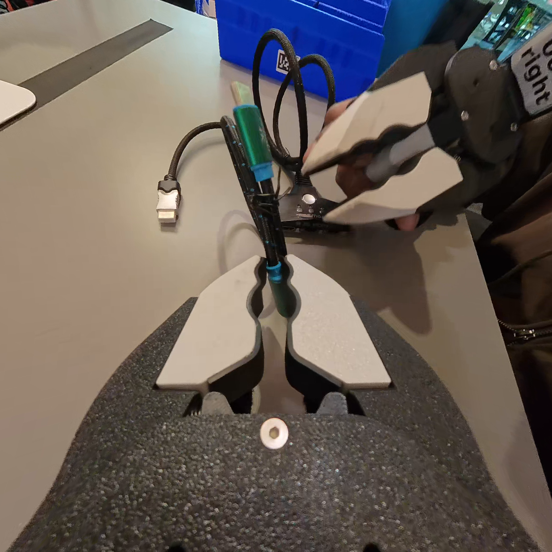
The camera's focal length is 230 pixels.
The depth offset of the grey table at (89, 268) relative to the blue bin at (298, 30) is -0.18 m.
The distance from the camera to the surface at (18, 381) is 0.15 m.
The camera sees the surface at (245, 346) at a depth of 0.07 m.
